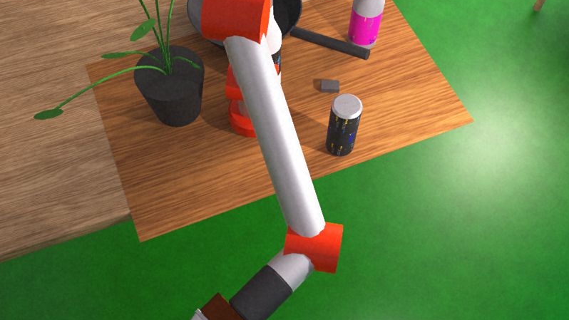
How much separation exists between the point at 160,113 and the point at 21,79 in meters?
0.321

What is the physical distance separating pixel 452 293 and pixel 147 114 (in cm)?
96.7

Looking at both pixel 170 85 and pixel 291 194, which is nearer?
pixel 291 194

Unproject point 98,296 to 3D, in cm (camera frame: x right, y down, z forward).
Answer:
(-49.8, 36.4, 155.4)

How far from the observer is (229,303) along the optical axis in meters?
0.820

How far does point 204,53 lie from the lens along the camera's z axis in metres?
1.195

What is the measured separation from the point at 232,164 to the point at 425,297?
0.782 m

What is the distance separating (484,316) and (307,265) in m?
0.909

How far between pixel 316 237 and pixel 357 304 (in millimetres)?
786

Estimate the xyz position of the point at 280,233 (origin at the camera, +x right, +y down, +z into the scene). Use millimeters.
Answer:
(-11, 210, 1650)

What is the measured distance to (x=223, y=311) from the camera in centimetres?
81.2

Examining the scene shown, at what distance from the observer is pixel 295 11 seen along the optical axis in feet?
4.003

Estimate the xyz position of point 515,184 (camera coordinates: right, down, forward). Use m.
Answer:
(0.701, 0.076, 1.739)

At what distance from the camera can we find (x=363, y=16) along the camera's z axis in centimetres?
112.3

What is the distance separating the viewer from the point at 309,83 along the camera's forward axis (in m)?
1.160

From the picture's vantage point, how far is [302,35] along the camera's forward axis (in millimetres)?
1164

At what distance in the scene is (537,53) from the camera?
1997 mm

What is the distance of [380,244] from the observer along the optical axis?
1.638 metres

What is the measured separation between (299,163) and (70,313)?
100.5cm
